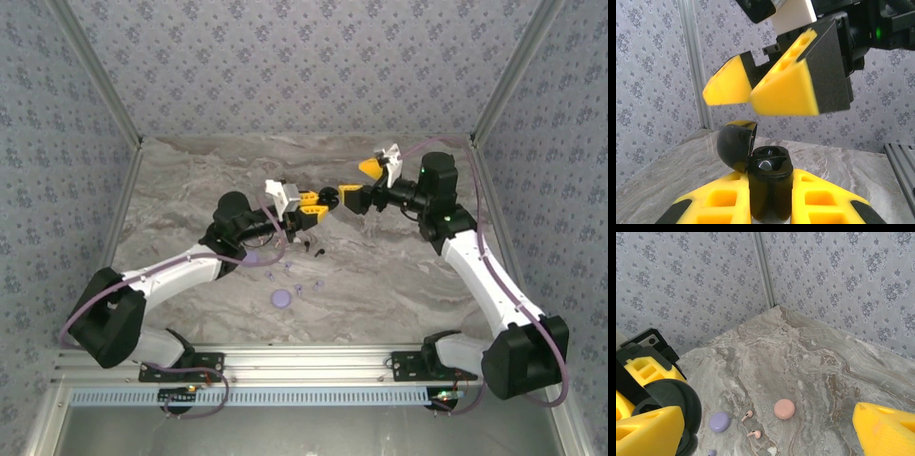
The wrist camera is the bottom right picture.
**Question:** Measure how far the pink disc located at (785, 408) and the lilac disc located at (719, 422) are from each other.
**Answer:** 159 millimeters.

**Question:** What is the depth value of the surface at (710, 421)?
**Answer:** 437 millimeters.

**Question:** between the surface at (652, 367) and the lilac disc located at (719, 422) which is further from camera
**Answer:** The lilac disc located at (719, 422).

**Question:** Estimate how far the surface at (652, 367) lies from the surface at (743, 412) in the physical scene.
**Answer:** 349 millimeters.

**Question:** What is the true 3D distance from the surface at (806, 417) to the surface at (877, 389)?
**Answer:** 183 millimeters.

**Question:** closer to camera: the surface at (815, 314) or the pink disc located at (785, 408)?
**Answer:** The pink disc located at (785, 408).

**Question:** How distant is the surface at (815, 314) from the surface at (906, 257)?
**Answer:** 360 millimeters.

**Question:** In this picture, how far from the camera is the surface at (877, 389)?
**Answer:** 429 millimeters.

